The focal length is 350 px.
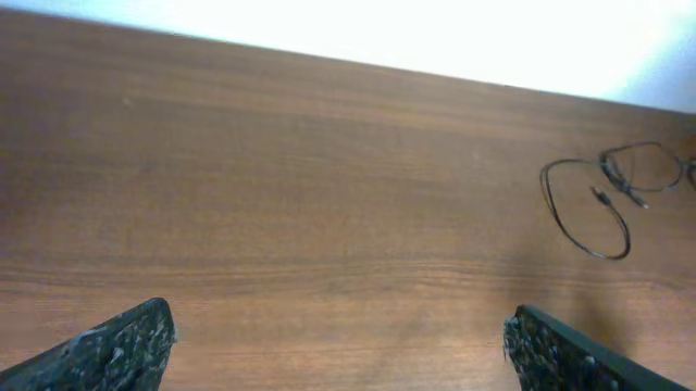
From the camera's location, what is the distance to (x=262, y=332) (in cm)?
36.7

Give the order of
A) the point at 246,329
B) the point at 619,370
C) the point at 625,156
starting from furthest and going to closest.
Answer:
the point at 625,156 > the point at 246,329 > the point at 619,370

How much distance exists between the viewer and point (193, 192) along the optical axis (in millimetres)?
430

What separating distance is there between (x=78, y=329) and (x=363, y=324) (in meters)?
0.280

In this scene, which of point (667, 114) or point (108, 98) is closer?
point (108, 98)

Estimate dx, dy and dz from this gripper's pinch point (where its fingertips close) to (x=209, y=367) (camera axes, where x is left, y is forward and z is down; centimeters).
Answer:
(13.4, 24.4, 13.2)

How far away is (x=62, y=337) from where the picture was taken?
0.324m

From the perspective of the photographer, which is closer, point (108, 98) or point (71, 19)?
point (108, 98)

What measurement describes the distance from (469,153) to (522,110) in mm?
196

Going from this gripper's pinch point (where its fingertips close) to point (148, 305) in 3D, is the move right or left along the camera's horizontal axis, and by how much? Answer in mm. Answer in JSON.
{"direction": "left", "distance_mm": 47}

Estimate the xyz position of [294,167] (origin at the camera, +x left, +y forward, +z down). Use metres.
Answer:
(0.075, 0.484, -0.039)

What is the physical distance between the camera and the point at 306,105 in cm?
55.1

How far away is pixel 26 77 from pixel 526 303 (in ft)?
2.363

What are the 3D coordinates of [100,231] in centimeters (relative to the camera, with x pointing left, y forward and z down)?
(27.0, 38.0, 3.9)

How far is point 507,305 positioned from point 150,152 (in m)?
0.495

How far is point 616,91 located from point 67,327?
1.010m

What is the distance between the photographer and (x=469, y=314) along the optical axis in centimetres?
43.2

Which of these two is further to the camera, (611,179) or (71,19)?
(611,179)

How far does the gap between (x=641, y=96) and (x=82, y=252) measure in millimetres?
1050

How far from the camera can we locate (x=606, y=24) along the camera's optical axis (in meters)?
0.615

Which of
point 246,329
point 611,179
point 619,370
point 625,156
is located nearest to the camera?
point 619,370

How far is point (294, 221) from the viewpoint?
0.442 m

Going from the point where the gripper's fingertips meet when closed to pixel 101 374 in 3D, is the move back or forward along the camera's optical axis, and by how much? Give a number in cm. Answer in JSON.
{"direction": "back", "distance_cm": 2.8}

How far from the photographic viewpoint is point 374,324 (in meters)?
0.399

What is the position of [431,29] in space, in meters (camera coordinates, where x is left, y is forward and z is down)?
(-0.141, 0.600, -0.284)

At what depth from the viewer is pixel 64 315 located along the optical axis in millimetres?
333

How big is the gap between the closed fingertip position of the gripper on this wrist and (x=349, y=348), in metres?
0.312
